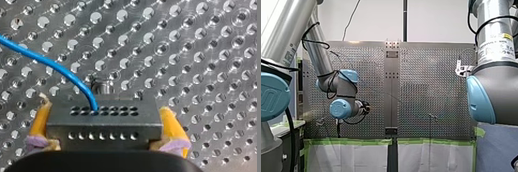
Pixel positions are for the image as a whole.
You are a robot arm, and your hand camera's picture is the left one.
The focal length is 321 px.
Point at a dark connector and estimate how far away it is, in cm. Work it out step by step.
Position in the image: (103, 120)
Opposite edges: (47, 119), (161, 129)
Size in pixels = √((161 - 47)² + (129 - 119)²) = 114 px
Real size ≈ 4.7 cm
Distance from the camera = focal length · real size / size in pixels = 321 · 4.7 / 114 = 13.2 cm
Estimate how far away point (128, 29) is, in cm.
24.8
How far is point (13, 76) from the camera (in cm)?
26.2
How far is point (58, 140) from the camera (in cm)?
13.3
